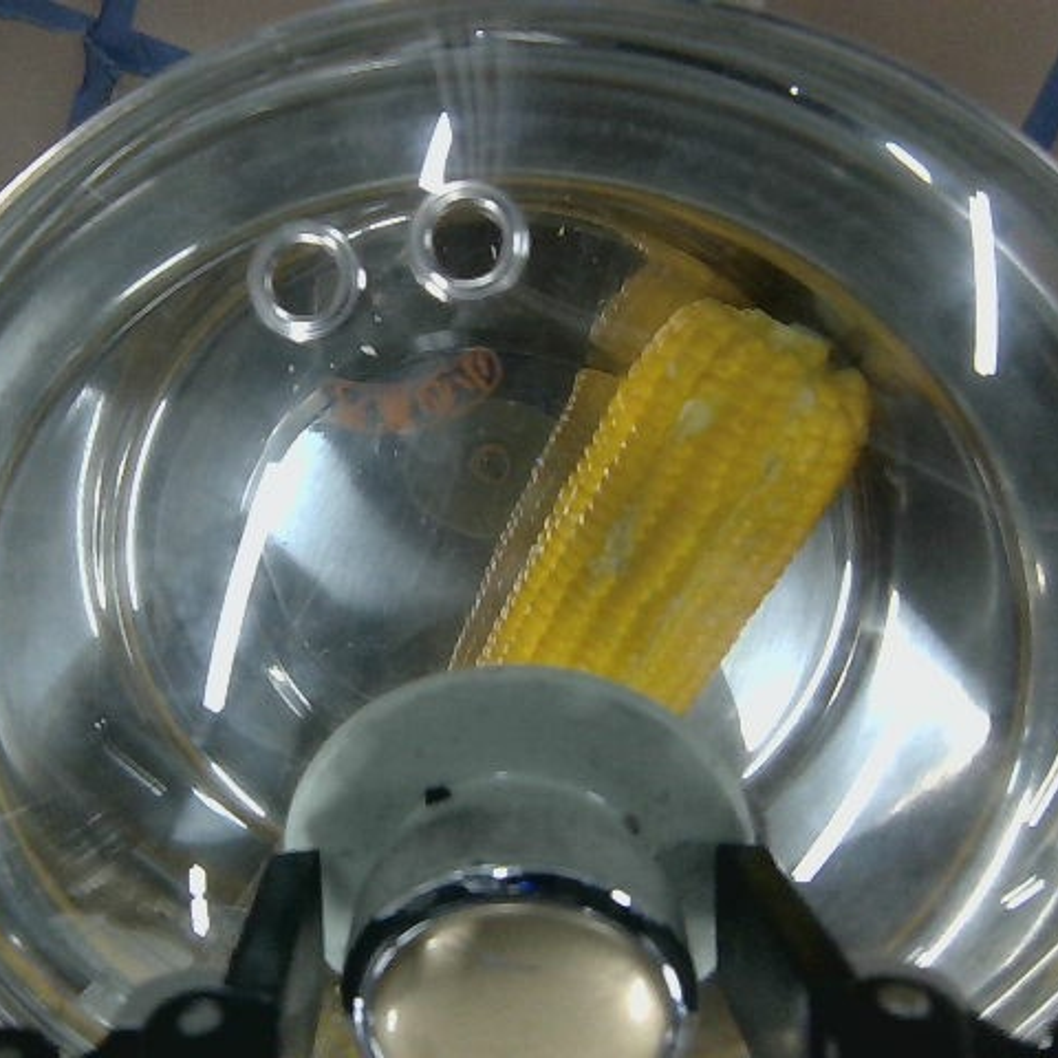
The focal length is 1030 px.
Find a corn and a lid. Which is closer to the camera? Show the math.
Corn: at (728, 439), depth ≈ 20.7 cm
Lid: at (208, 419), depth ≈ 25.8 cm
Compare the depths: 20.7 < 25.8
Closer to the camera: corn
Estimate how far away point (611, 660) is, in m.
0.227
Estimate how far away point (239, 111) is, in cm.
17.6
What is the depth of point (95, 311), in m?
0.188
